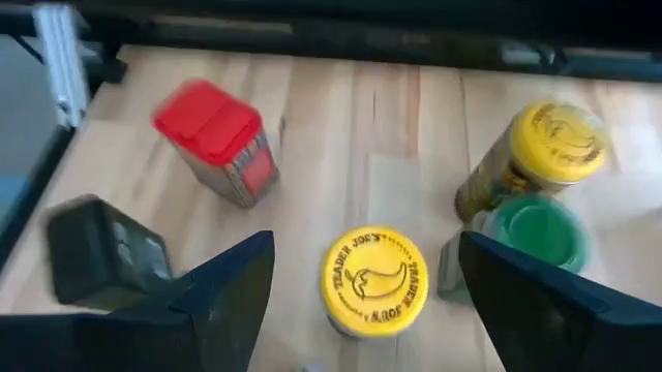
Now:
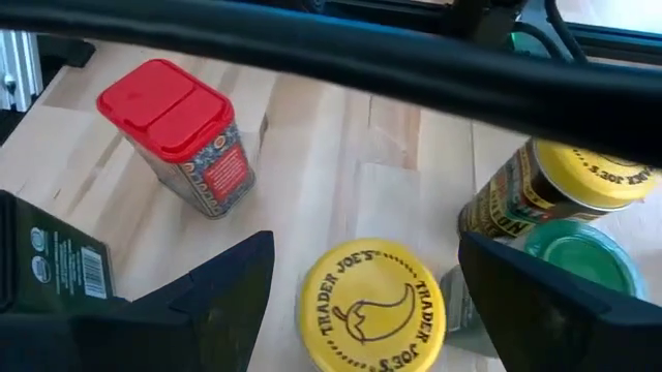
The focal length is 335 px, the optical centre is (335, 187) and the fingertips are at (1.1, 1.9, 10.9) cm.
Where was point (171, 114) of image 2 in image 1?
[211, 125]
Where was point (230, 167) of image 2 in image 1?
[260, 166]
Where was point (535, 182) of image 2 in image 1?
[511, 164]
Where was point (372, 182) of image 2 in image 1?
[379, 171]
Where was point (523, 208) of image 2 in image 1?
[504, 185]
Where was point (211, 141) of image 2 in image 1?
[245, 145]
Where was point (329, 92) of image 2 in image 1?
[337, 91]
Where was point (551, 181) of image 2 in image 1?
[523, 163]
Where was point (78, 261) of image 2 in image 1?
[146, 248]
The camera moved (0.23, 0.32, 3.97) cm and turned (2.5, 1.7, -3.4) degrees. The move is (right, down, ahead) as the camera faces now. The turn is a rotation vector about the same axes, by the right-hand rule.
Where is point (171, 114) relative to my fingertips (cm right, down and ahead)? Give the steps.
Same point in image 1: (211, 125)
Lens distortion: small
Without the rotation = (211, 125) rotated by (-2.5, -1.7, 3.4) degrees = (204, 132)
Disparity in x = 204 - 171 = 33 px
Pixels from centre = 204 - 335 = -131 px
Depth = (focal length * move right - pixels from centre * move ahead) / disparity = (335 * 0.23 - (-131) * 3.97) / 33 = (77.05 - (-520.07)) / 33 = 597.12 / 33 = 18.1 cm
Right of the camera = (x - centre x) * depth / focal length = (171 - 335) * 18.1 / 335 = -8.9 cm
Down from the camera = (y - centre y) * depth / focal length = (114 - 187) * 18.1 / 335 = -3.9 cm
From the fingertips = (right, down, depth) - fingertips = (-8.9, -3.9, 18.1) - (1.1, 1.9, 10.9) = (-10.0, -5.8, 7.2) cm
Is that point where the fingertips would close? no
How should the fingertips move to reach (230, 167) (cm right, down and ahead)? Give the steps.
Same point in image 1: (260, 166)
Lens distortion: small
Without the rotation = (260, 166) rotated by (-2.5, -1.7, 3.4) degrees = (251, 176)
Disparity in x = 251 - 230 = 21 px
Pixels from centre = 251 - 335 = -84 px
Depth = (focal length * move right - pixels from centre * move ahead) / disparity = (335 * 0.23 - (-84) * 3.97) / 21 = (77.05 - (-333.48)) / 21 = 410.53 / 21 = 19.5 cm
Right of the camera = (x - centre x) * depth / focal length = (230 - 335) * 19.5 / 335 = -6.1 cm
Down from the camera = (y - centre y) * depth / focal length = (167 - 187) * 19.5 / 335 = -1.2 cm
From the fingertips = (right, down, depth) - fingertips = (-6.1, -1.2, 19.5) - (1.1, 1.9, 10.9) = (-7.2, -3.1, 8.6) cm
Is that point where the fingertips would close? no
